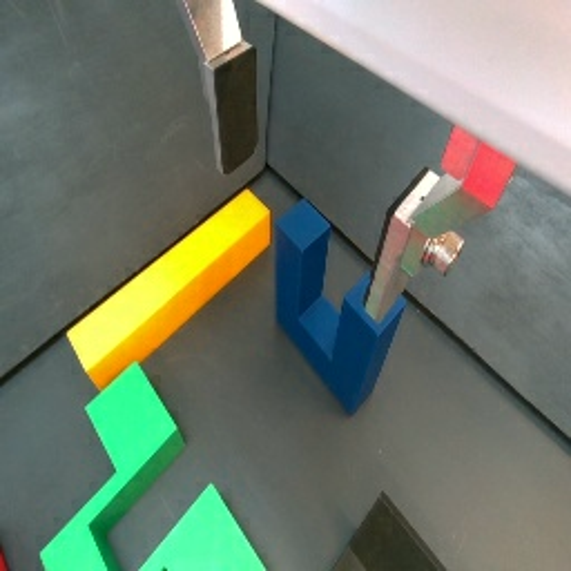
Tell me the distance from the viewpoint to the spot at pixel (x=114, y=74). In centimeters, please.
Approximately 34.2 centimetres
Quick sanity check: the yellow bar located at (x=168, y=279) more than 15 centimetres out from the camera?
Yep
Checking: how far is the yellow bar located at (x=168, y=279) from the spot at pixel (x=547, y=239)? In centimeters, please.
Approximately 32.9 centimetres
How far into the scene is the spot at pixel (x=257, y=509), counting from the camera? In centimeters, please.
Approximately 26.3 centimetres
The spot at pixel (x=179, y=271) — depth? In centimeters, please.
Approximately 32.1 centimetres
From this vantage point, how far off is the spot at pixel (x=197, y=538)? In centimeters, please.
Approximately 22.7 centimetres
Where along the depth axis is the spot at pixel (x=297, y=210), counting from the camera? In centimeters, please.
Approximately 26.8 centimetres
